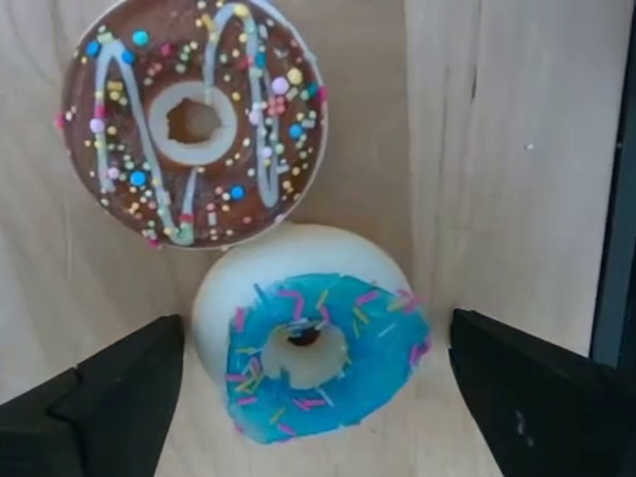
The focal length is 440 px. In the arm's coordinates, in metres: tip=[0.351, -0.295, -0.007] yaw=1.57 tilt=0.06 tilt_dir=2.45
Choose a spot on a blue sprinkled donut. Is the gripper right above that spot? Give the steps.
Blue sprinkled donut: at (307, 338)
Where the gripper would land: (311, 323)
Error right in the picture ≈ -0.002 m
Error up in the picture ≈ 0.001 m
Picture right, in the arm's axes = (cos(yaw), sin(yaw)) = (cos(1.57), sin(1.57)) = (0.001, 1.000)
Picture up, in the arm's axes = (-sin(yaw), cos(yaw)) = (-1.000, 0.001)
Move = error right × picture right + error up × picture up = -0.002 × (0.001, 1.000) + 0.001 × (-1.000, 0.001) = (-0.001, -0.002) m
Target = tip + move = (0.351, -0.295) + (-0.001, -0.002) = (0.350, -0.297) m
Length of the move = √((-0.001)² + (-0.002)²) = 0.002 m
Lined up (within 0.02 m)? 0.002 < 0.02, so yes
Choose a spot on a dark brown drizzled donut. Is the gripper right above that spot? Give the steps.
Dark brown drizzled donut: at (190, 123)
Where the gripper would land: (311, 323)
Error right in the picture ≈ -0.025 m
Error up in the picture ≈ 0.049 m
Picture right, in the arm's axes = (cos(yaw), sin(yaw)) = (cos(1.57), sin(1.57)) = (0.001, 1.000)
Picture up, in the arm's axes = (-sin(yaw), cos(yaw)) = (-1.000, 0.001)
Move = error right × picture right + error up × picture up = -0.025 × (0.001, 1.000) + 0.049 × (-1.000, 0.001) = (-0.049, -0.025) m
Target = tip + move = (0.351, -0.295) + (-0.049, -0.025) = (0.302, -0.320) m
Length of the move = √((-0.049)² + (-0.025)²) = 0.055 m
Lined up (within 0.02 m)? 0.055 ≥ 0.02, so no
